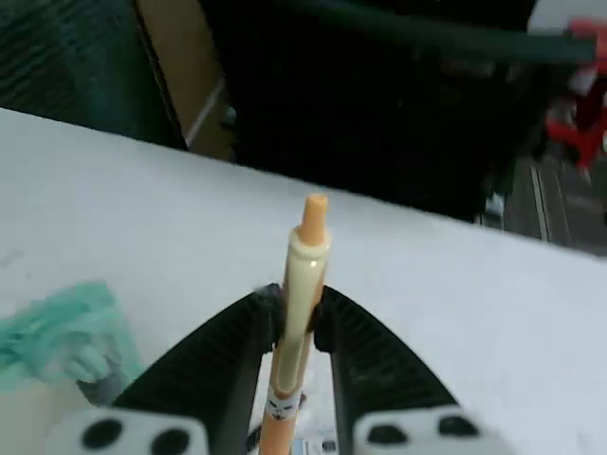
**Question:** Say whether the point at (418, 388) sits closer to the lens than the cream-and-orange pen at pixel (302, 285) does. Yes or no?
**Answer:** yes

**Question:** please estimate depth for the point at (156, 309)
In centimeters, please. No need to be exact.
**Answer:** about 41 centimeters

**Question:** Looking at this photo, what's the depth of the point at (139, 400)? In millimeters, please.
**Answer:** about 86 millimeters

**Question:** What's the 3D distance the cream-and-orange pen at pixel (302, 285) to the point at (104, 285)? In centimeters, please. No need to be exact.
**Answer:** about 36 centimeters

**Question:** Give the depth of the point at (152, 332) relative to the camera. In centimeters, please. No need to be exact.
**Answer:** about 39 centimeters

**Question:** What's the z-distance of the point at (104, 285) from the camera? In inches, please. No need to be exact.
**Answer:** about 17 inches

